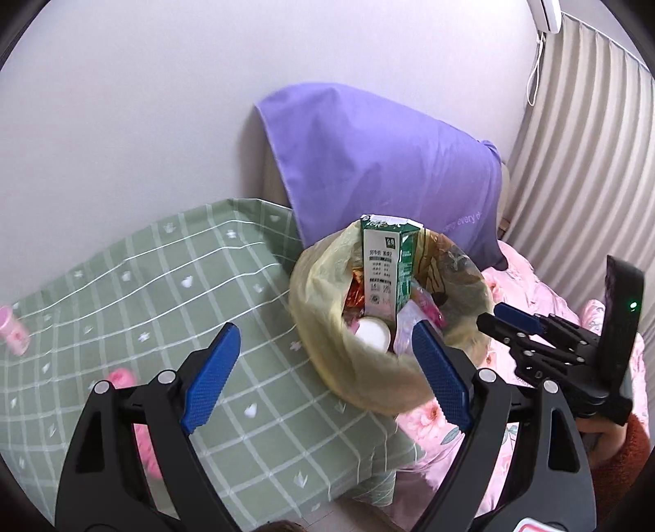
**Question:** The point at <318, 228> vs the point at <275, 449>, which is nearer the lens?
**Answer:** point at <275, 449>

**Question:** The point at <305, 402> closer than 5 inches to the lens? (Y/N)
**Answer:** N

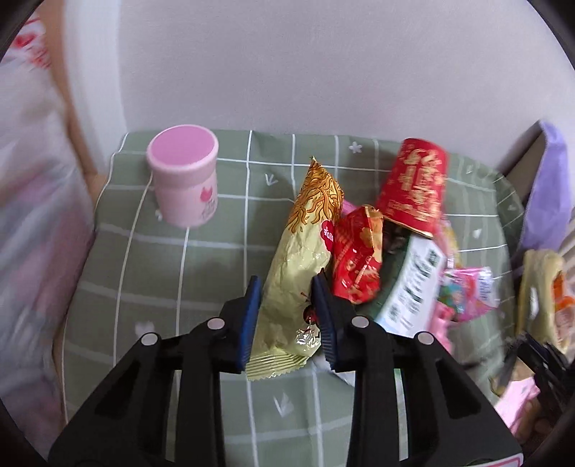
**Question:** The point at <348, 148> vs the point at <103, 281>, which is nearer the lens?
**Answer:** point at <103, 281>

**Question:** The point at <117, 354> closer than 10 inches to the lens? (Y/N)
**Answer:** Y

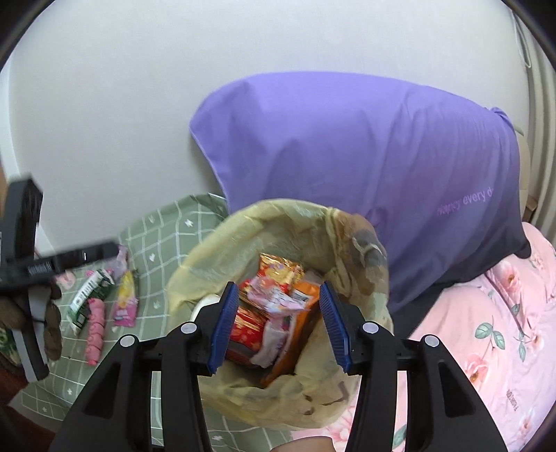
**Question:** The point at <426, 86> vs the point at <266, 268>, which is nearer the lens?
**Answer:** point at <266, 268>

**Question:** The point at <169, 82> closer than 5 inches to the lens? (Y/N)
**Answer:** N

